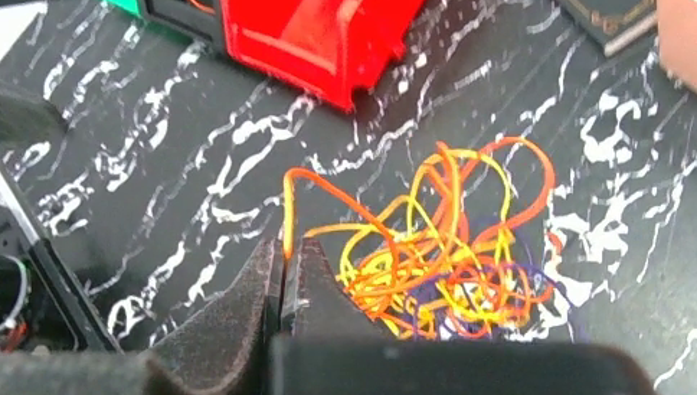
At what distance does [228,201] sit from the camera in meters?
0.47

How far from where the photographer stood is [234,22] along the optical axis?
0.45 meters

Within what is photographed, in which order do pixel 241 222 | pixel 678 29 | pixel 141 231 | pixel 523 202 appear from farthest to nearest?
pixel 141 231 > pixel 241 222 > pixel 523 202 > pixel 678 29

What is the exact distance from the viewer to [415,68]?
0.43 m

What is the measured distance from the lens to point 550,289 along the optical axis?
0.35 m

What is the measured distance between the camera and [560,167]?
1.202 feet

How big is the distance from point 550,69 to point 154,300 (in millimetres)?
323

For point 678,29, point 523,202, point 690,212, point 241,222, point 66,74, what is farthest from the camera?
point 66,74

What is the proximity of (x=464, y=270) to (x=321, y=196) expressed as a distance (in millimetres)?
113

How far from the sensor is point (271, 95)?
480 mm

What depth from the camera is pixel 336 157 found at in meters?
0.44

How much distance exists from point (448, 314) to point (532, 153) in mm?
108

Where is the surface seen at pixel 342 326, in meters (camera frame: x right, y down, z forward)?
(-0.001, 0.018, 0.088)

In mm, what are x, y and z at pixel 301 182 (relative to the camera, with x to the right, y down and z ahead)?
(-34, -11, 442)

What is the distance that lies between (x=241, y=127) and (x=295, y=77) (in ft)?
0.25

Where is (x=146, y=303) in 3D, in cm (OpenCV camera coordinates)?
(-15.5, 8.0, 47.1)

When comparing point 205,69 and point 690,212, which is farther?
point 205,69

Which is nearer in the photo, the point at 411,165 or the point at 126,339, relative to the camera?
the point at 411,165

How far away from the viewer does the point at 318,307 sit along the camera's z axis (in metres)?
0.10

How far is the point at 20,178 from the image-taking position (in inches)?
23.08

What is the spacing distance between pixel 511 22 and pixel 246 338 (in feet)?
1.22

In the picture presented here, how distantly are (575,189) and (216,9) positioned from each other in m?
0.28

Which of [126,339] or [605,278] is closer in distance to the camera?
[605,278]
